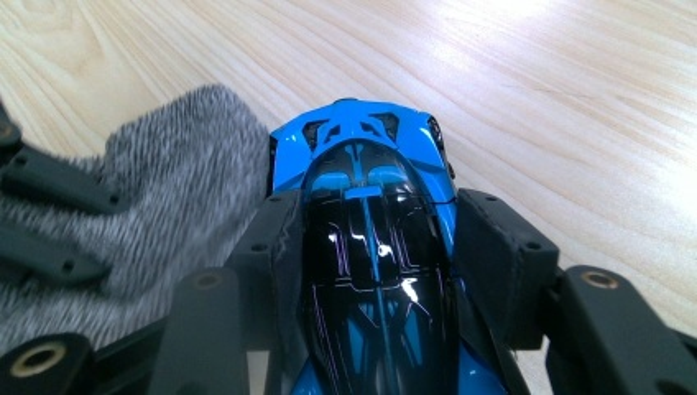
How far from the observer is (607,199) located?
14.0 cm

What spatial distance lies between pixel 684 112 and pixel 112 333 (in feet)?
0.811

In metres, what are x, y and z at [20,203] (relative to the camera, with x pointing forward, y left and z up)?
(0.116, 0.107, -0.002)

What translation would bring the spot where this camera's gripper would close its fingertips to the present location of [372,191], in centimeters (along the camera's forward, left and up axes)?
(-1.9, 0.3, 0.8)

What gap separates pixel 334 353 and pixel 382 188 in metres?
0.042

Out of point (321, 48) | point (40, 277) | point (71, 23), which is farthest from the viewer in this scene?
point (71, 23)

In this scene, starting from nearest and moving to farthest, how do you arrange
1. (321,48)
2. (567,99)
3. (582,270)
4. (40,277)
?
(582,270)
(40,277)
(567,99)
(321,48)

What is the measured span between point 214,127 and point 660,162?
0.610 feet

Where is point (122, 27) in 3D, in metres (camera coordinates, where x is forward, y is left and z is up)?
(0.228, 0.145, 0.109)

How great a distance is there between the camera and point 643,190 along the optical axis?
0.141 meters

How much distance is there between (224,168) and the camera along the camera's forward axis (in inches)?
5.42

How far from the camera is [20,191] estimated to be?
0.115 metres

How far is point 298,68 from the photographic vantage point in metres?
0.195

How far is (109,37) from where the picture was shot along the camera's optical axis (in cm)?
22.3

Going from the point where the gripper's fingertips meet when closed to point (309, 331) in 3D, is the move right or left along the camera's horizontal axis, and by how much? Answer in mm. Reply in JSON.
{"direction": "left", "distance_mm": 17}

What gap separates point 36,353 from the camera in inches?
2.02

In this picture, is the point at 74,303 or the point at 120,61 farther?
the point at 120,61

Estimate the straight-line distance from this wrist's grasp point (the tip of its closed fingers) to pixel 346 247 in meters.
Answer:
0.029

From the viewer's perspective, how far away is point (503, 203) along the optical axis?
0.084m

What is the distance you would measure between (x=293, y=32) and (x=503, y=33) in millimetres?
121

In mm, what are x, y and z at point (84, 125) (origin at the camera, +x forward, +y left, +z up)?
(182, 135, 36)

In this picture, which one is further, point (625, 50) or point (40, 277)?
point (625, 50)

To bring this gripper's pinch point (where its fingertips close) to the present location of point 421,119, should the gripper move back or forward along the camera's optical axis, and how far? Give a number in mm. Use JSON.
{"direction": "forward", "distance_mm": 20}

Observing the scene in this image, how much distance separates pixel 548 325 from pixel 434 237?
3.0 cm

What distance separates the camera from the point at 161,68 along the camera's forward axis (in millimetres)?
203

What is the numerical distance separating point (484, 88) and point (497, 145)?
37 millimetres

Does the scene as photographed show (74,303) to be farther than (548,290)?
Yes
